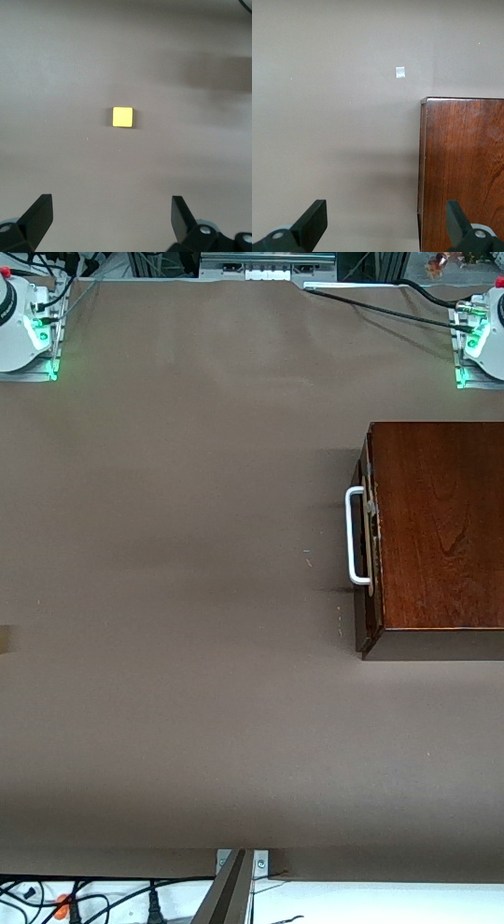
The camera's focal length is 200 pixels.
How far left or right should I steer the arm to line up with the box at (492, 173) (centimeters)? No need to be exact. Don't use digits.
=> Eighteen centimetres to the right.
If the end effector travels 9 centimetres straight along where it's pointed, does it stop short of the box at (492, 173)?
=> Yep.
